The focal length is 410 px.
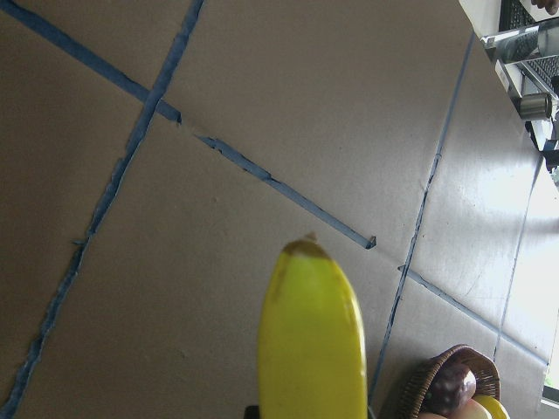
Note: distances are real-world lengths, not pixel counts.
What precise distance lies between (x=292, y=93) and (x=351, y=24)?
0.402 ft

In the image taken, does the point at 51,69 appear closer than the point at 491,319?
Yes

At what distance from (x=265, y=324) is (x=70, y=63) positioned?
219 millimetres

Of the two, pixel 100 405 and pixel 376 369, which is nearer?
pixel 100 405

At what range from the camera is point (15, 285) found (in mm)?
244

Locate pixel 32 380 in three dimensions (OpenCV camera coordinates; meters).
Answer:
(-0.155, 0.106, 0.253)

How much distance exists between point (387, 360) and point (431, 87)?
14.65 inches

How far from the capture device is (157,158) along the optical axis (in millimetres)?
301

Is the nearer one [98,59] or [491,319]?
[98,59]

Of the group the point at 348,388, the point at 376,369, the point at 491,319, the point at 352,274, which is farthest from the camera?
the point at 491,319

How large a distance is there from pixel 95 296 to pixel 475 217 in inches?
24.29

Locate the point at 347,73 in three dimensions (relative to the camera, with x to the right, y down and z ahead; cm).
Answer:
(7.3, -15.0, 44.0)

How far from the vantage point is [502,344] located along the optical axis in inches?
32.05

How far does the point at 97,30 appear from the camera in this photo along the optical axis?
26.7cm

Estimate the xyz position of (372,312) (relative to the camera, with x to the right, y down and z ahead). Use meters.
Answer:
(0.114, 0.124, 0.500)

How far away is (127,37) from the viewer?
0.280 meters

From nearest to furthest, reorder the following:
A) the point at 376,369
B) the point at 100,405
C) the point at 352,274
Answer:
the point at 100,405 < the point at 352,274 < the point at 376,369

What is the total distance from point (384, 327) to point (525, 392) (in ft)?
2.183

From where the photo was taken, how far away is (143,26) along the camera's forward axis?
0.287 metres

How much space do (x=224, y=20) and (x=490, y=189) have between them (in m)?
0.589

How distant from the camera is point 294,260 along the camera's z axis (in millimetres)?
145

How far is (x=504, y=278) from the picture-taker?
80.0cm

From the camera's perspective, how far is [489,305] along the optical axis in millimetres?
755
